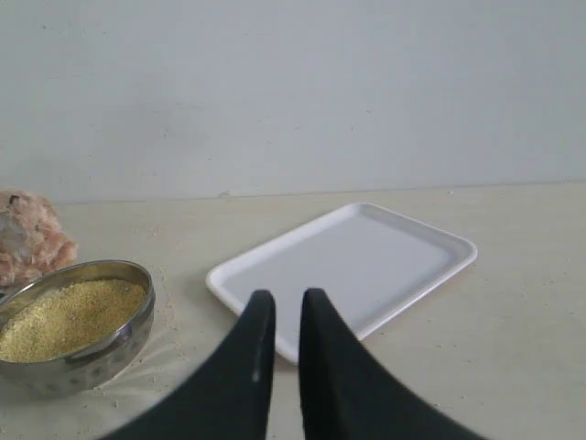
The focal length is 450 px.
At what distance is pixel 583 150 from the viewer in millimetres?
614

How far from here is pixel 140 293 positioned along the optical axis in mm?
431

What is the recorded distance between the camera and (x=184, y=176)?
2.366ft

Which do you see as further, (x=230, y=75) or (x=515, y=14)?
(x=230, y=75)

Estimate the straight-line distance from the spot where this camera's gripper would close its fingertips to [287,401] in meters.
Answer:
0.268

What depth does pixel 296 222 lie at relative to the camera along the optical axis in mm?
624

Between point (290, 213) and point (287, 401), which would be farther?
point (290, 213)

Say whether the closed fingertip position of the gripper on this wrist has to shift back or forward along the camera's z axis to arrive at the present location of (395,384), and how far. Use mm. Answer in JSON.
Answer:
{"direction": "back", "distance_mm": 44}

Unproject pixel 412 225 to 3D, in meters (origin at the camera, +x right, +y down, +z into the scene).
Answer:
(0.151, 0.031, 0.564)

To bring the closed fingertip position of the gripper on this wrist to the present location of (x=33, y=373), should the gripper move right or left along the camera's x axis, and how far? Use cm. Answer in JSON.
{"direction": "left", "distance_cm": 19.0}

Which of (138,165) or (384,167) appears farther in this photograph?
(138,165)

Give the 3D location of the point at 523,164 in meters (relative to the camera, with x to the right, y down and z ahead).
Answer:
(0.324, -0.050, 0.635)

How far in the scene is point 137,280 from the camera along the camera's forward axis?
44.0cm

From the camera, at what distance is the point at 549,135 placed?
611 millimetres

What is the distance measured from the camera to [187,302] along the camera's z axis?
0.486 metres

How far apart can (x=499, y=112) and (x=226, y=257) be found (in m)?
0.406

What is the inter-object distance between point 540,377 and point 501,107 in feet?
1.217

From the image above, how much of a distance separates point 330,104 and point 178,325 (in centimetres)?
35.8

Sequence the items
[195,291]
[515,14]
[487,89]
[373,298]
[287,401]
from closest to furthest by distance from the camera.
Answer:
[287,401], [373,298], [195,291], [515,14], [487,89]

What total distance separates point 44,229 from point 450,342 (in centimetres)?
41.9

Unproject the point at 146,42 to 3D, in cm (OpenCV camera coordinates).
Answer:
(-20.1, -21.9, 63.0)

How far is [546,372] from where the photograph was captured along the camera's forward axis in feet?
1.169

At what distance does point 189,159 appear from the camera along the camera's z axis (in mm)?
705

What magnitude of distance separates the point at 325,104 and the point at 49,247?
386 mm

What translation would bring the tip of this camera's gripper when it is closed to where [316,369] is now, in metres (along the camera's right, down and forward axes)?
(0.005, 0.001, -0.032)

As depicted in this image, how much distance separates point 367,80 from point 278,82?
4.79 inches

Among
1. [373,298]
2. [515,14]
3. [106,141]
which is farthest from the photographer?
[106,141]
